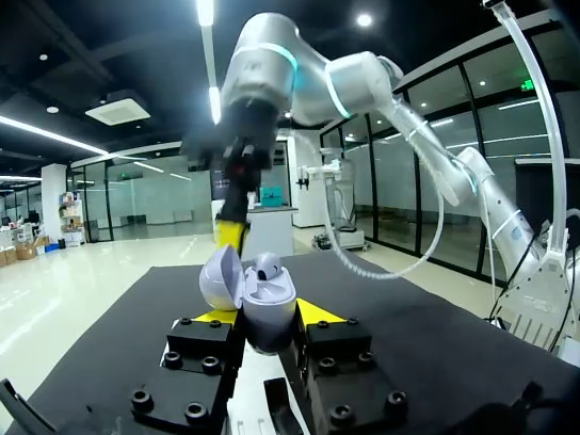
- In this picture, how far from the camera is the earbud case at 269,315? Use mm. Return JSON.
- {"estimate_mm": 108}
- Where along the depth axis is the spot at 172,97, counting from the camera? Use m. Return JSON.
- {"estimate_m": 2.792}
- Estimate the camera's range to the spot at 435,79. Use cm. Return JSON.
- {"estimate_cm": 196.0}
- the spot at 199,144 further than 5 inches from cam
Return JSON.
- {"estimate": true}
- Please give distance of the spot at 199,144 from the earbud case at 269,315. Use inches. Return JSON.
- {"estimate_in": 8.0}
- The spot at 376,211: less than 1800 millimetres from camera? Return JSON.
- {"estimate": false}
